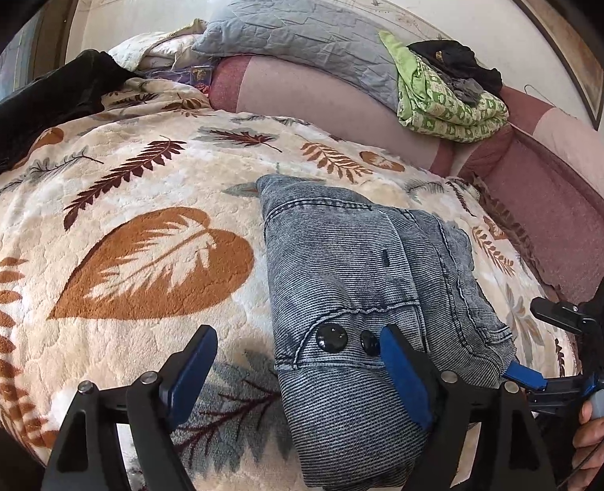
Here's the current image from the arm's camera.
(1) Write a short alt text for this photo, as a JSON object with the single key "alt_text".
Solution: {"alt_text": "Black and blue gripper jaws in front of a folded garment on a leaf-patterned cover, with more fabric piled behind."}
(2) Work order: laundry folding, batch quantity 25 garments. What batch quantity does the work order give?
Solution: The work order gives a batch quantity of 25 garments.
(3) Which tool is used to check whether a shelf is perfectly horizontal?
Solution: A spirit level
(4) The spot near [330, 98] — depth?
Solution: I'd say 56.5 cm.
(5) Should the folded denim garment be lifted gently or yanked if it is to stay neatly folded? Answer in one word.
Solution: Gently
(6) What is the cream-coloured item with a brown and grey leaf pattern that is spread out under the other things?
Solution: It is a soft blanket or bedcover.
